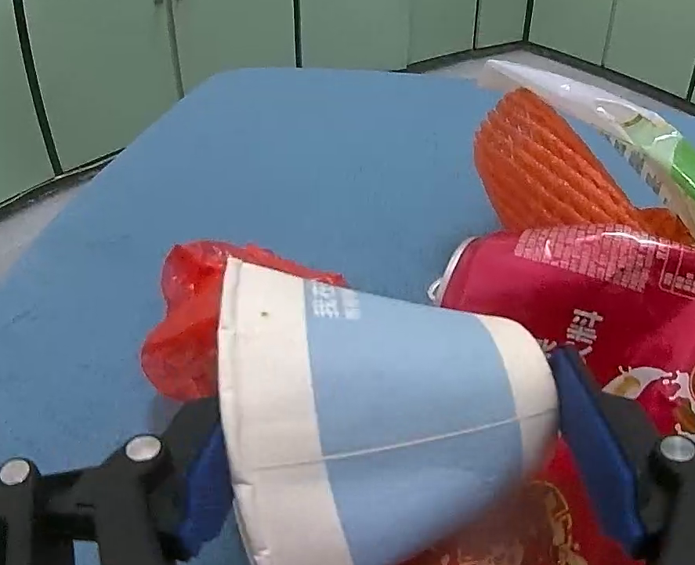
Given 60 cm, is the blue mat @ <292, 192> nearer the camera than that? Answer: yes
The point at <263, 179> and the point at <280, 75>: which of them is farther from the lens? Answer: point at <280, 75>
what depth is the point at <634, 19> at
(Unit: cm) Answer: 162.9
